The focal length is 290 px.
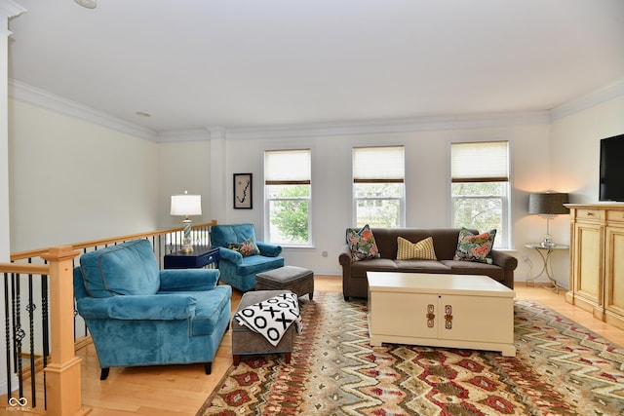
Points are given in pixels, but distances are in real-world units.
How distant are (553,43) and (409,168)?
2.43m

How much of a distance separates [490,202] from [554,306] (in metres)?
1.65

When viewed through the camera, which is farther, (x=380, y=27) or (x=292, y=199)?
(x=292, y=199)

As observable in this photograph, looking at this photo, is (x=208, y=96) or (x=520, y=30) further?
(x=208, y=96)

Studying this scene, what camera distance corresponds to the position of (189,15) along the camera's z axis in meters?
2.03

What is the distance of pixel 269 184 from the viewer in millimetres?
5109

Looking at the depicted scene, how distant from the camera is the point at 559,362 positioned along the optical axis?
225 cm

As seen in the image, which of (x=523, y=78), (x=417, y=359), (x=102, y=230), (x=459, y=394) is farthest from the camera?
(x=102, y=230)

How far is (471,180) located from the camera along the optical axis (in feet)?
14.8

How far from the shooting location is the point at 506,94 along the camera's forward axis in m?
3.57

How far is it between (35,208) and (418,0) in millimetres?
4375

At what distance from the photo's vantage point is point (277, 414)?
5.66 ft

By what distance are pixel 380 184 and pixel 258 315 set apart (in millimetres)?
3257

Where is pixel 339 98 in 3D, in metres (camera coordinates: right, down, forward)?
(0.35, -1.39, 3.69)

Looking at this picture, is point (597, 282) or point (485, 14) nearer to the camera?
point (485, 14)

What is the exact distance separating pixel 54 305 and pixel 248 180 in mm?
3660

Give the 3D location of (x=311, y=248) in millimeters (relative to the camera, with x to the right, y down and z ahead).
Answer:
(-8, 699, 4957)

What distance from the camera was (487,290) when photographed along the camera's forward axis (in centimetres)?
237

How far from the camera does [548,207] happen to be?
3848 millimetres

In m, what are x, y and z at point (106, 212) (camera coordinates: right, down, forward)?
(-3.05, 0.07, 4.31)

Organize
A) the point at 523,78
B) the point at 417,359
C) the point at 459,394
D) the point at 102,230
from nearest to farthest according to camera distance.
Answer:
the point at 459,394 → the point at 417,359 → the point at 523,78 → the point at 102,230

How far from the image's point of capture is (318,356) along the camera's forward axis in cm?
238

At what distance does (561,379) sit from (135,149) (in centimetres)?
587
